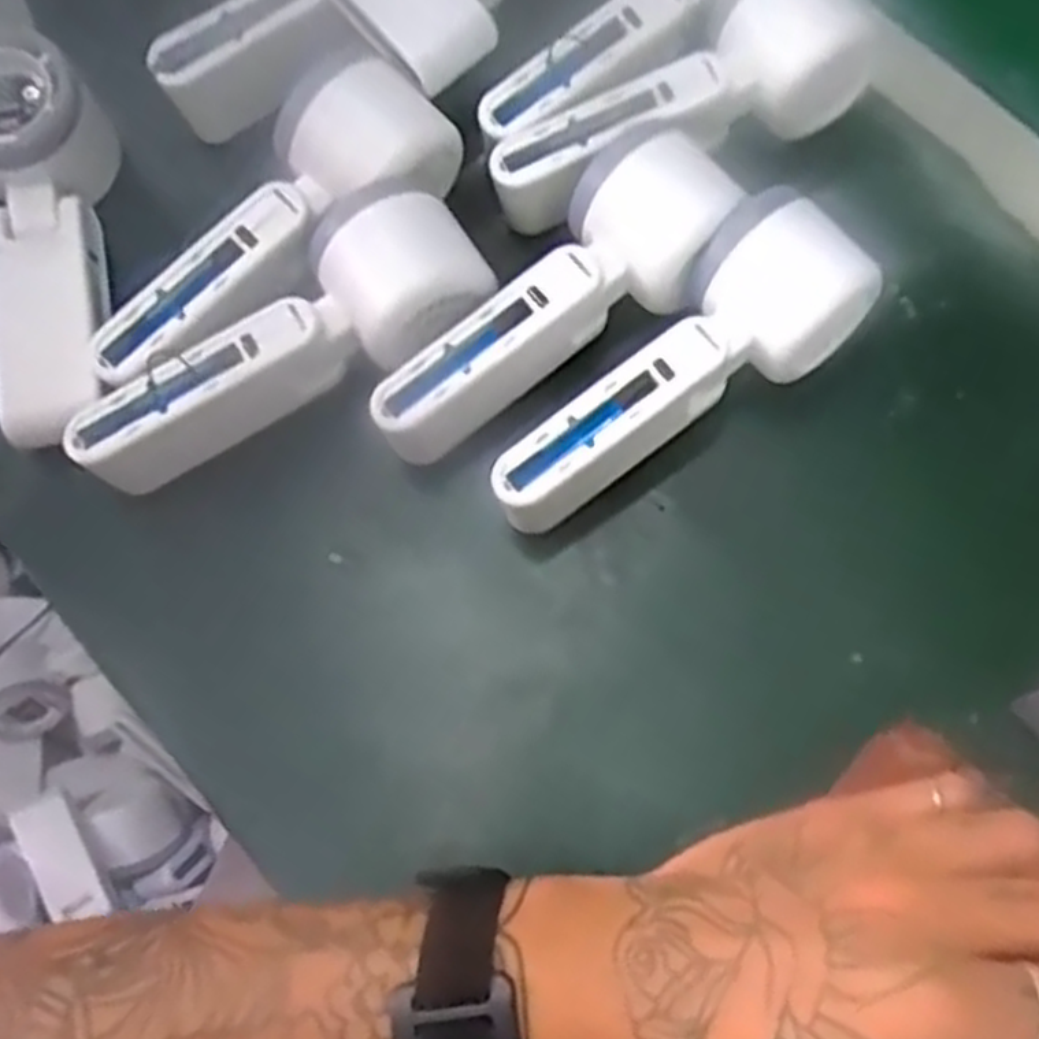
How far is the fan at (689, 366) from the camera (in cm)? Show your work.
Endpoints: (832, 221), (530, 534)
True span ~ 16.2 cm
Apparent span = sqrt((832 - 530)**2 + (534 - 221)**2) = 435 px
Focal length ~ 1030 px
Depth = focal length * true span / apparent span = 1030 * 16.2 / 435 = 38.4 cm
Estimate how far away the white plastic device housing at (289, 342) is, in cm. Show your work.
Endpoints: (106, 483), (453, 217)
True span ~ 16.8 cm
Apparent span = sqrt((453 - 106)**2 + (483 - 217)**2) = 437 px
Depth = focal length * true span / apparent span = 1030 * 16.8 / 437 = 39.6 cm
